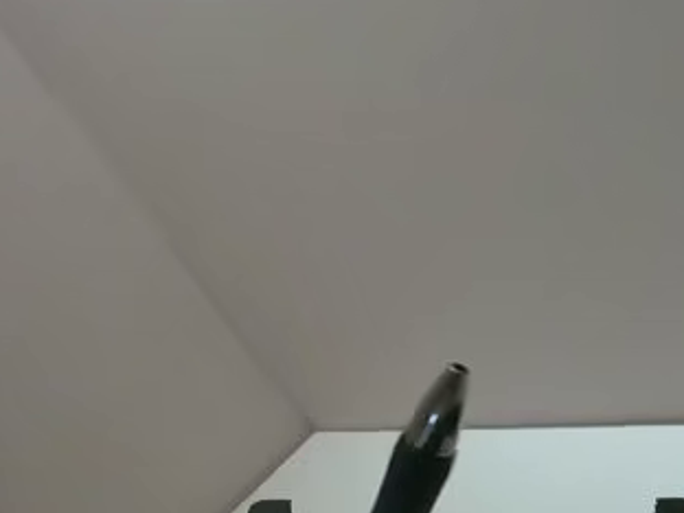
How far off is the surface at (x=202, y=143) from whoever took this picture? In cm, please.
The depth is 71.4cm.

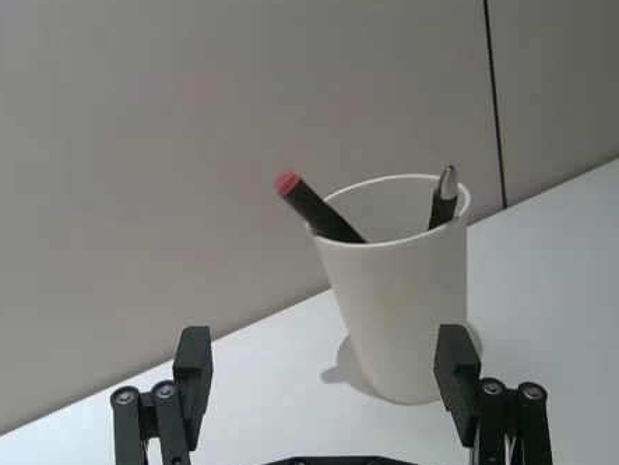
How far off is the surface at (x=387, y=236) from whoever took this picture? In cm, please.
The depth is 32.6cm.

